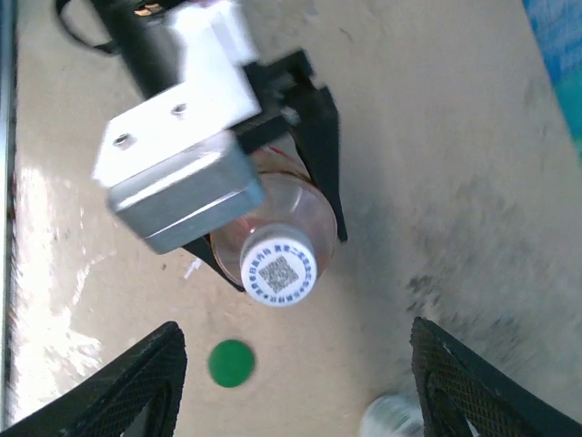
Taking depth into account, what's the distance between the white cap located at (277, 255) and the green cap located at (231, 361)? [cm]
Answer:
about 23.1 cm
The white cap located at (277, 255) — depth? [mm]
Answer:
about 132 mm
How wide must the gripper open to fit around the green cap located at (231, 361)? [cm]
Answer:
about 4.1 cm
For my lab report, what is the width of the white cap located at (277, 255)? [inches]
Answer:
about 1.1 in
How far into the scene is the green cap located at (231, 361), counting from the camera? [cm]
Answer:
about 32.4 cm
